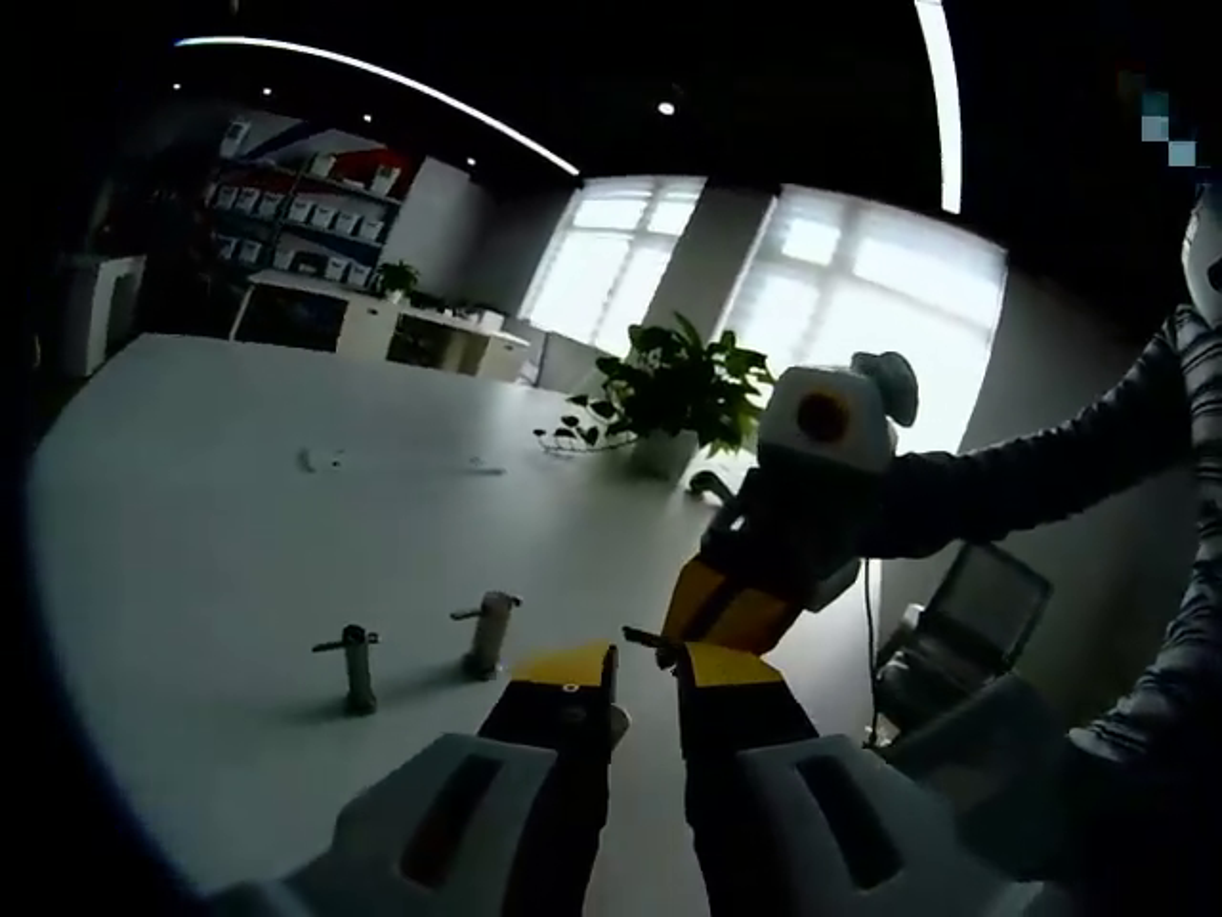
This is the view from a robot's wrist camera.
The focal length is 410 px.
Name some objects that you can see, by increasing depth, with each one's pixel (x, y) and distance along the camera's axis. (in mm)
small metal cylinder: [356, 640]; 149 mm
small metal cylinder: [493, 614]; 223 mm
green potted plant: [676, 394]; 825 mm
white desk: [369, 325]; 2173 mm
white window blind: [831, 277]; 2324 mm
green potted plant: [394, 281]; 2478 mm
white window blind: [610, 251]; 3468 mm

